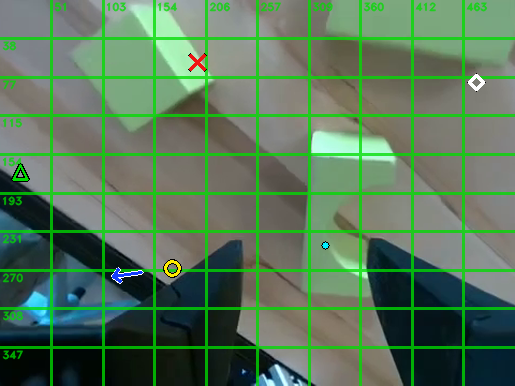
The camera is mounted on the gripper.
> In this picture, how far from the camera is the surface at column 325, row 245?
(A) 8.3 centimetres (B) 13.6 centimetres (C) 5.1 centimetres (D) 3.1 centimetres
B
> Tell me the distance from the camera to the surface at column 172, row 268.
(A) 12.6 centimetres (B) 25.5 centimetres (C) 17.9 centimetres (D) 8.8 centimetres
C
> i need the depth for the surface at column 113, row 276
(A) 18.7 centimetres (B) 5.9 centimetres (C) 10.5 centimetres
A
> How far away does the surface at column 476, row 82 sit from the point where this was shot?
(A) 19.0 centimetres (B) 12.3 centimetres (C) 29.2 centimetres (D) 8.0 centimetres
B
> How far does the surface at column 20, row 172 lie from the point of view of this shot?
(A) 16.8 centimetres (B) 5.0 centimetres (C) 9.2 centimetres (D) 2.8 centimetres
A
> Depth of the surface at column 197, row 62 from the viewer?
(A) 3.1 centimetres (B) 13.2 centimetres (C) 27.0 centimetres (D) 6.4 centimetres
B
